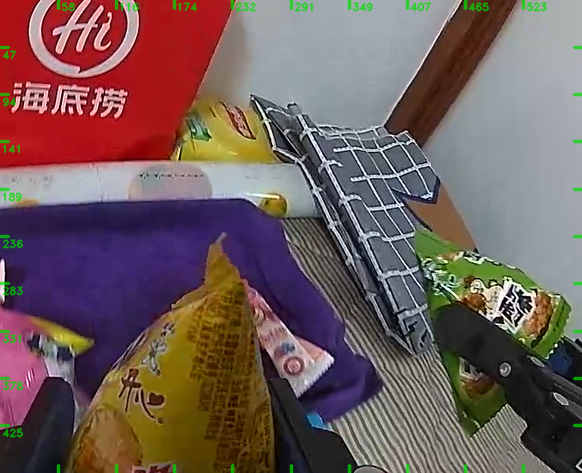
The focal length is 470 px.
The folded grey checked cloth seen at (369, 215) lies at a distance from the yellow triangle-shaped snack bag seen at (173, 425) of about 41.6 centimetres.
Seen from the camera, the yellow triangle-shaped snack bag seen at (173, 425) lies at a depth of 8.0 centimetres.
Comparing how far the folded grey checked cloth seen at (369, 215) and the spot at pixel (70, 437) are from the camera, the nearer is the spot at pixel (70, 437).
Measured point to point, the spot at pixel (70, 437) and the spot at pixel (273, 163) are 43.1 centimetres apart.
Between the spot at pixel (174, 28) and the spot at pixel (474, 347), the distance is 30.6 centimetres.
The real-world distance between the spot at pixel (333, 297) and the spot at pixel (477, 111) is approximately 43.8 centimetres.
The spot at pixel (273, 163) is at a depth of 50.0 centimetres.
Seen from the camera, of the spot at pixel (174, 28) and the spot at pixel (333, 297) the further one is the spot at pixel (333, 297).
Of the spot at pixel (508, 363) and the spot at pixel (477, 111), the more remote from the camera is the spot at pixel (477, 111).
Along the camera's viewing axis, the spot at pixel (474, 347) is 17.5 centimetres out.
